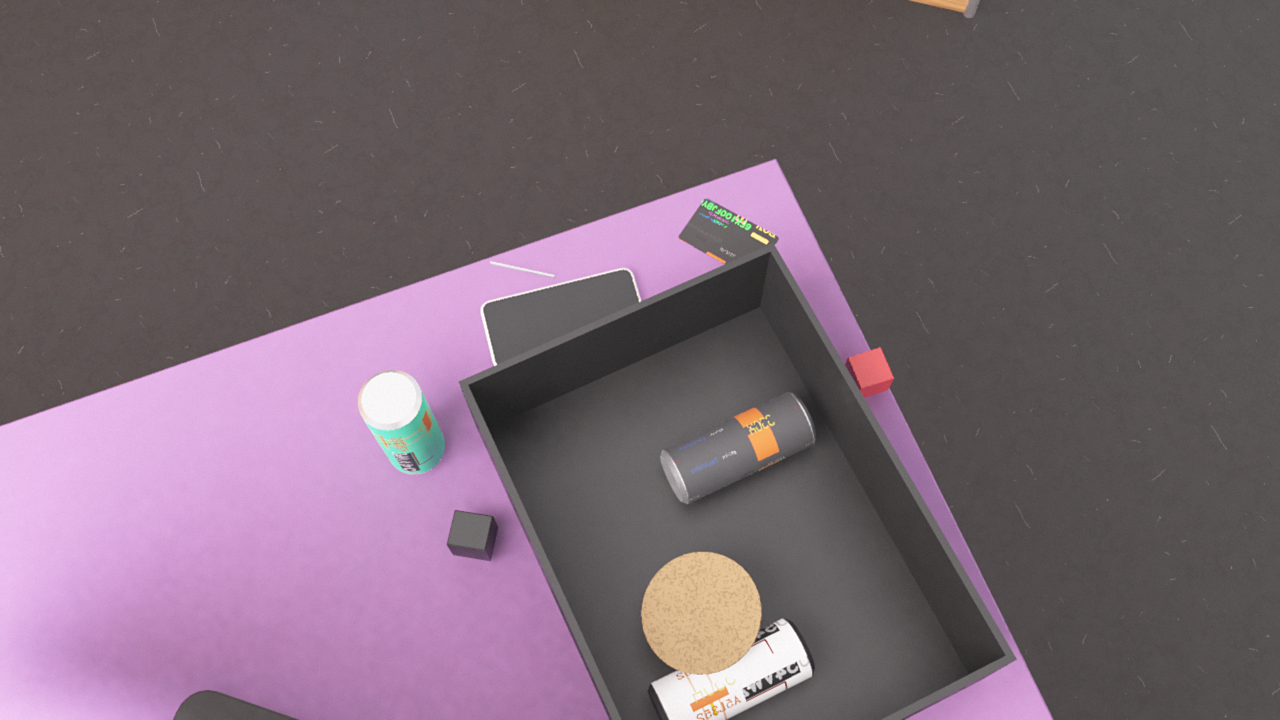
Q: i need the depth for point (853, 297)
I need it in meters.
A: 2.210 m
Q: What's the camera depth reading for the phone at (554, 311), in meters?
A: 1.202 m
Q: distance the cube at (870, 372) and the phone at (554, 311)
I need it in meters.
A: 0.304 m
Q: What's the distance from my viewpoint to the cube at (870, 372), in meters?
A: 1.150 m
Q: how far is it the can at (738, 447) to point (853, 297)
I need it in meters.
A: 1.162 m
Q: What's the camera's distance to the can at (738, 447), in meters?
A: 1.100 m
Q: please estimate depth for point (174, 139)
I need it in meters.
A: 2.346 m
